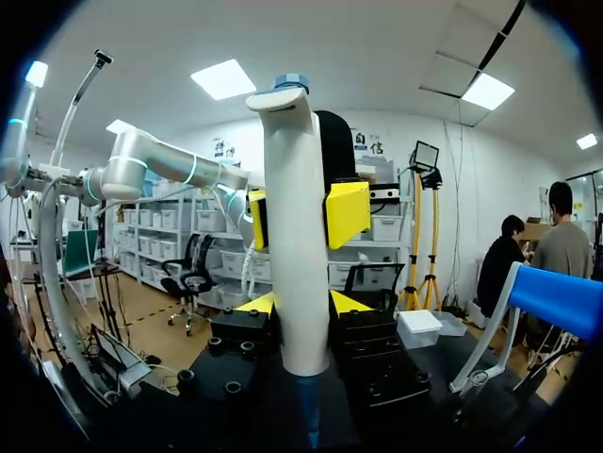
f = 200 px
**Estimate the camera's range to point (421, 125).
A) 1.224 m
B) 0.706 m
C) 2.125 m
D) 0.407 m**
C

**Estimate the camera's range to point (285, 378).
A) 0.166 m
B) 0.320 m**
B

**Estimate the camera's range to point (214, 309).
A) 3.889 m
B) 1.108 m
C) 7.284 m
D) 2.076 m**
D

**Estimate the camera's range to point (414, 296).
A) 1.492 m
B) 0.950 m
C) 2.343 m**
A

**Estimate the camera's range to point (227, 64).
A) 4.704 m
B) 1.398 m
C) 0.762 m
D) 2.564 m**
B

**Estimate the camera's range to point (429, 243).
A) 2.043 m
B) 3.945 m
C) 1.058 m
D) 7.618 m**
A

